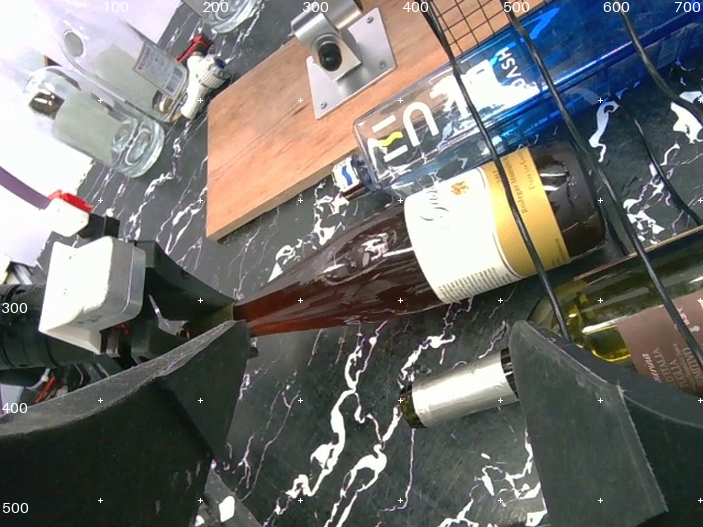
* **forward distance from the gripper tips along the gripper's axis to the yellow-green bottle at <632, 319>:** 36mm
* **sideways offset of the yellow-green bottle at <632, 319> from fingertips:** 113mm right
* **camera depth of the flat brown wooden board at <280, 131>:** 528mm
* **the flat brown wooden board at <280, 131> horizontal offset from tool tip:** 108mm left
